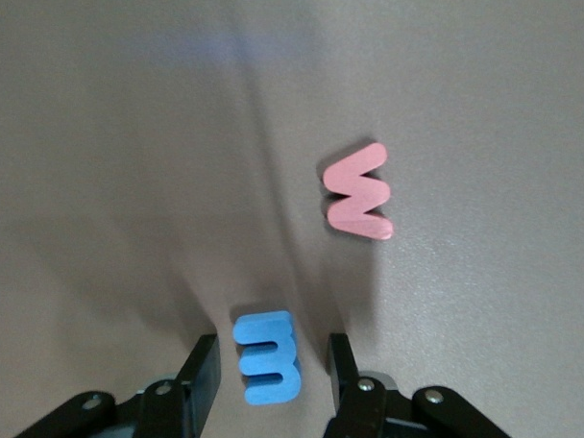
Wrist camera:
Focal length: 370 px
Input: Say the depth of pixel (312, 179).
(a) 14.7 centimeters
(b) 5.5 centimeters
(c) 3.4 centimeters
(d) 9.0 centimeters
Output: a
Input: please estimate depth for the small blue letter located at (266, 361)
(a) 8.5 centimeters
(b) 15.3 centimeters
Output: b
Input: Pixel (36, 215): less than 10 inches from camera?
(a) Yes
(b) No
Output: a
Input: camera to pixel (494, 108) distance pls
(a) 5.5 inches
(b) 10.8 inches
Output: a
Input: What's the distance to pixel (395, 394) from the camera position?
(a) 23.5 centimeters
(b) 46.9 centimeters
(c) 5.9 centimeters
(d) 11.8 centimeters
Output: d
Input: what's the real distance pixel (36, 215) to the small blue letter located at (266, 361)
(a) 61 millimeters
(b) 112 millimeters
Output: b
